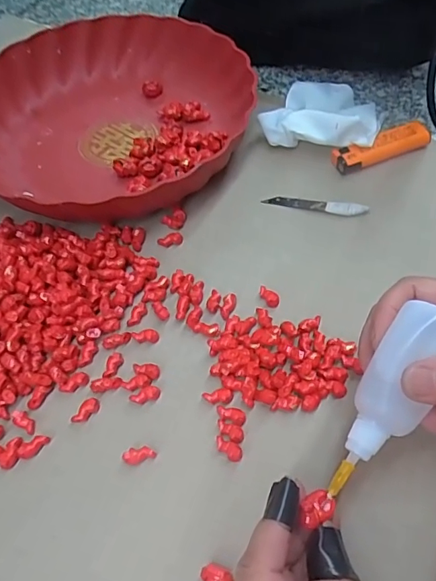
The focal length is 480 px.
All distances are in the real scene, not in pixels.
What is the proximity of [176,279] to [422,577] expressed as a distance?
23.4 cm

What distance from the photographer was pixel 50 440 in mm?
289

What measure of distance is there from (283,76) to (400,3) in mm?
137

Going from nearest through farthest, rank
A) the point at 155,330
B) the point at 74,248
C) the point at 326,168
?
the point at 155,330
the point at 74,248
the point at 326,168

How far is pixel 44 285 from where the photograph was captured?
33.3 centimetres

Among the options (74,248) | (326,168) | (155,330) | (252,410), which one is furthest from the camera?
(326,168)

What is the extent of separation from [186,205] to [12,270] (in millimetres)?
138

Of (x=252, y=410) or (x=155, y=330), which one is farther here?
(x=155, y=330)

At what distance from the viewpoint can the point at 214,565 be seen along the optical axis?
232 mm

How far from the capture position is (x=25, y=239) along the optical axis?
0.374 metres

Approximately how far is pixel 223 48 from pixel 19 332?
0.311 meters

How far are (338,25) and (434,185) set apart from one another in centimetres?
16.4

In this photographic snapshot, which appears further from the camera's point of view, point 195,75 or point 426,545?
point 195,75

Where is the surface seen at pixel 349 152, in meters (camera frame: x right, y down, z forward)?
(0.108, -0.113, 0.392)

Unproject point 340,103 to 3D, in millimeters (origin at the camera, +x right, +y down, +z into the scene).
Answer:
(113, -172, 444)

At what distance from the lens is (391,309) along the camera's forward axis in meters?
0.233

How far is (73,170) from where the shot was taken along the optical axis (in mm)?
428

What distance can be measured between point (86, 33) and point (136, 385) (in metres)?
0.372

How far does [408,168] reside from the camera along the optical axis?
1.265 feet

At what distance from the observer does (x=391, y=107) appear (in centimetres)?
44.6

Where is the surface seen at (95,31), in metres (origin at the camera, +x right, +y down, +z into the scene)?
(-0.118, -0.251, 0.492)

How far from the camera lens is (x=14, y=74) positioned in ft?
1.551
